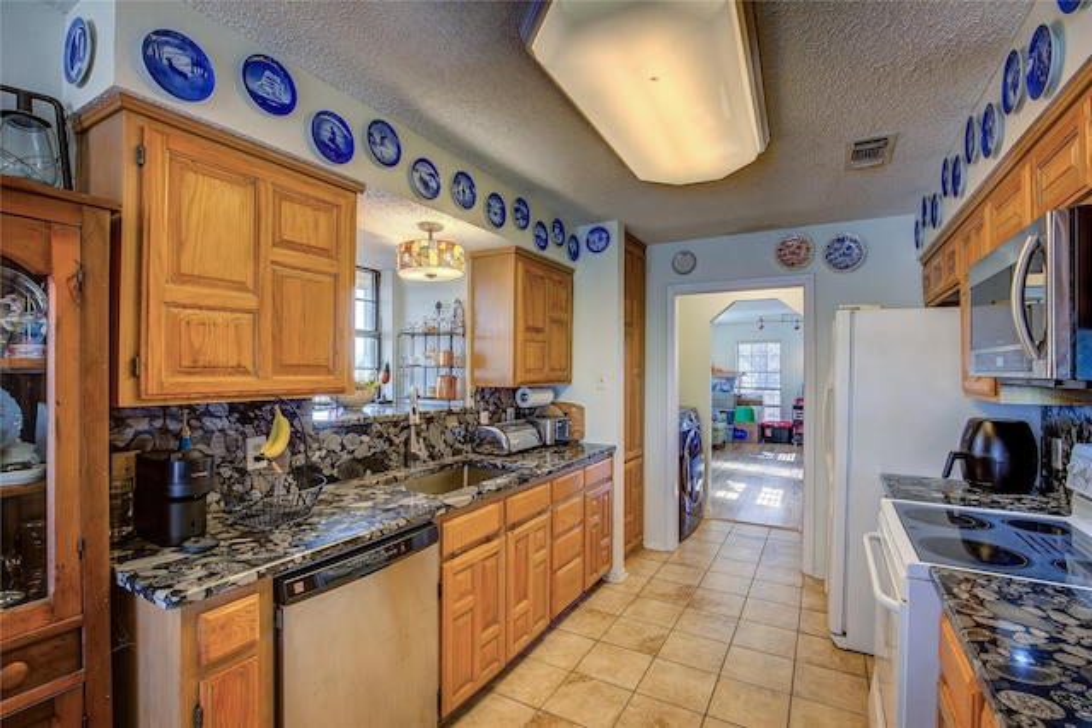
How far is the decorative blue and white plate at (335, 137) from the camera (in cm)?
179.2
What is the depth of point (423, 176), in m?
2.172
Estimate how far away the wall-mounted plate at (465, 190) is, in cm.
239.8
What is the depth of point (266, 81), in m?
1.604
